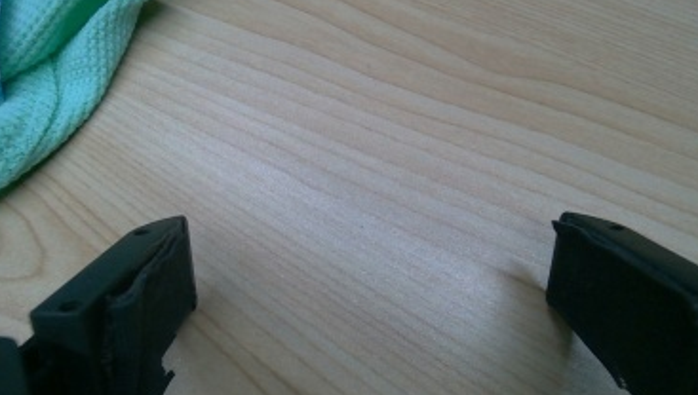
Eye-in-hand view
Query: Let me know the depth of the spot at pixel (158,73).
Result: 0.136 meters
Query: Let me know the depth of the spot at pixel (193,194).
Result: 0.114 meters
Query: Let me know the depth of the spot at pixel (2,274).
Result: 0.103 meters
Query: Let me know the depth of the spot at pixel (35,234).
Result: 0.108 meters
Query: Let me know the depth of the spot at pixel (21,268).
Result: 0.104 meters
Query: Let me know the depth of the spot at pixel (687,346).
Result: 0.059 meters
